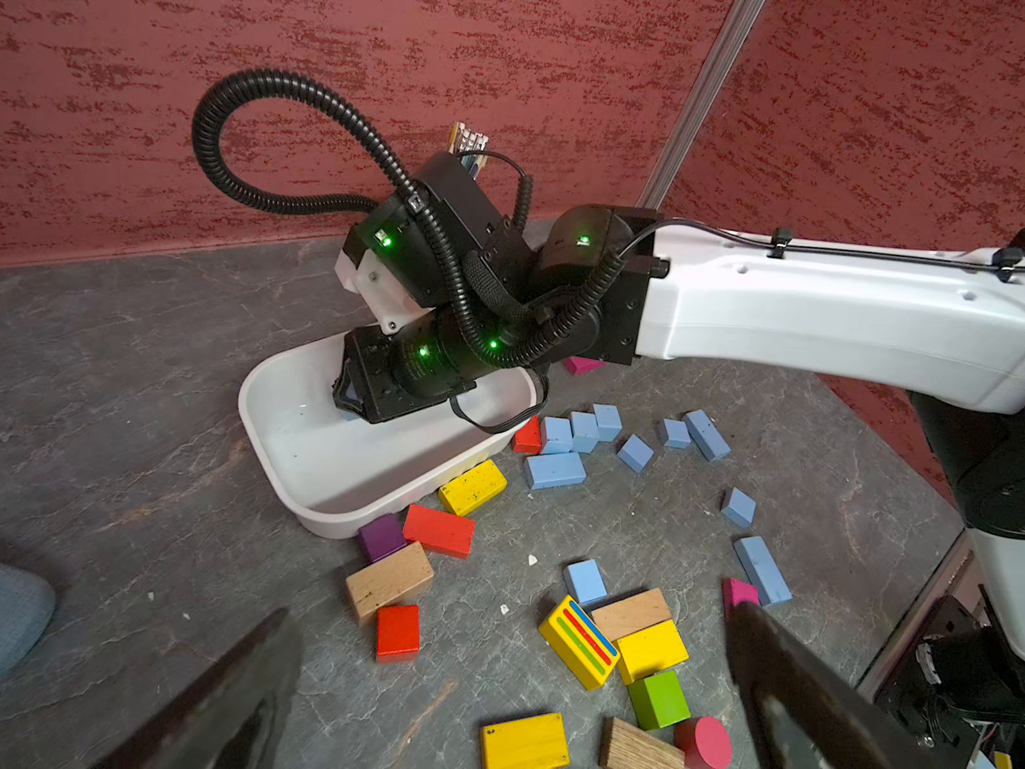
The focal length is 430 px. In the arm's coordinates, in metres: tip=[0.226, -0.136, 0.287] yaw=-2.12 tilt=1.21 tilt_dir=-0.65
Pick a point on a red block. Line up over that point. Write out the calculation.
Red block: at (440, 530)
Spot straight below the gripper: (409, 740)
Gap right in the image: about 0.005 m
Gap up in the image: about 0.136 m
Image right, in the arm's axes = (cos(yaw), sin(yaw)) = (cos(-2.12), sin(-2.12)) = (-0.522, -0.853)
Image up, in the arm's axes = (-sin(yaw), cos(yaw)) = (0.853, -0.522)
Move = gap right * image right + gap up * image up = 0.005 * (-0.522, -0.853) + 0.136 * (0.853, -0.522) = (0.113, -0.075) m
Target = tip + move = (0.226, -0.136) + (0.113, -0.075) = (0.339, -0.211) m
Length of the move = sqrt(0.113^2 + (-0.075)^2) = 0.136 m
Already lined up (within 0.02 m)? 0.136 >= 0.02, so no
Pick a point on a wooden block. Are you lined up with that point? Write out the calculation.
Wooden block: at (398, 578)
Spot straight below the gripper: (409, 740)
Gap right in the image: about -0.025 m
Gap up in the image: about 0.090 m
Image right, in the arm's axes = (cos(yaw), sin(yaw)) = (cos(-2.12), sin(-2.12)) = (-0.522, -0.853)
Image up, in the arm's axes = (-sin(yaw), cos(yaw)) = (0.853, -0.522)
Move = gap right * image right + gap up * image up = -0.025 * (-0.522, -0.853) + 0.090 * (0.853, -0.522) = (0.090, -0.026) m
Target = tip + move = (0.226, -0.136) + (0.090, -0.026) = (0.316, -0.162) m
Length of the move = sqrt(0.090^2 + (-0.026)^2) = 0.094 m
Lined up (within 0.02 m)? 0.094 >= 0.02, so no
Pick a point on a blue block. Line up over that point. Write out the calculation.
Blue block: at (752, 548)
Spot straight below the gripper: (409, 740)
Gap right in the image: about 0.330 m
Gap up in the image: about 0.151 m
Image right, in the arm's axes = (cos(yaw), sin(yaw)) = (cos(-2.12), sin(-2.12)) = (-0.522, -0.853)
Image up, in the arm's axes = (-sin(yaw), cos(yaw)) = (0.853, -0.522)
Move = gap right * image right + gap up * image up = 0.330 * (-0.522, -0.853) + 0.151 * (0.853, -0.522) = (-0.043, -0.360) m
Target = tip + move = (0.226, -0.136) + (-0.043, -0.360) = (0.183, -0.496) m
Length of the move = sqrt((-0.043)^2 + (-0.360)^2) = 0.363 m
Already lined up (within 0.02 m)? 0.363 >= 0.02, so no
